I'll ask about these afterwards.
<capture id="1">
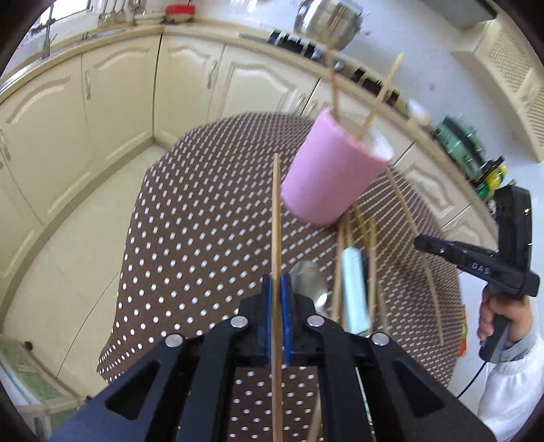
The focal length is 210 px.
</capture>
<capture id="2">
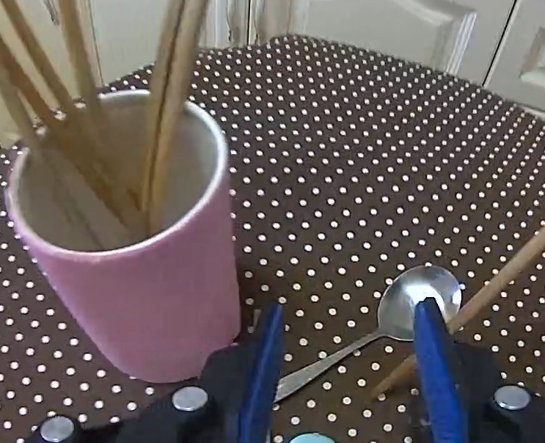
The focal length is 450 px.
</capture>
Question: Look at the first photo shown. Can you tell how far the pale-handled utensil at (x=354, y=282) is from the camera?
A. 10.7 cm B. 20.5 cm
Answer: B

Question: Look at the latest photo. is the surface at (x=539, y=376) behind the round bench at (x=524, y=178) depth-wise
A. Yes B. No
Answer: B

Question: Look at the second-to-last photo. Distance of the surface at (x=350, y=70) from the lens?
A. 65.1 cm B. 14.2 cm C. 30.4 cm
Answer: A

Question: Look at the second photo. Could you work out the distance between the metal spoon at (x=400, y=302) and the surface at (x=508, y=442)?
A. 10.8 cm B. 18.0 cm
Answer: B

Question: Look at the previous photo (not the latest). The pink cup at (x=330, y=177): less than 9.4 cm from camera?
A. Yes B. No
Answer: B

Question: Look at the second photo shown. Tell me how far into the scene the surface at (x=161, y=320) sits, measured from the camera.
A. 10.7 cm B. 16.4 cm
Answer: B

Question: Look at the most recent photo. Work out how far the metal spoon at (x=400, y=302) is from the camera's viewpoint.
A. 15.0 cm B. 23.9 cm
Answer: B

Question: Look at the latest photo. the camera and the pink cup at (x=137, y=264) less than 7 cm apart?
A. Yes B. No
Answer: B

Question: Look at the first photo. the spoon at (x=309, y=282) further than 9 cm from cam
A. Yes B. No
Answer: A

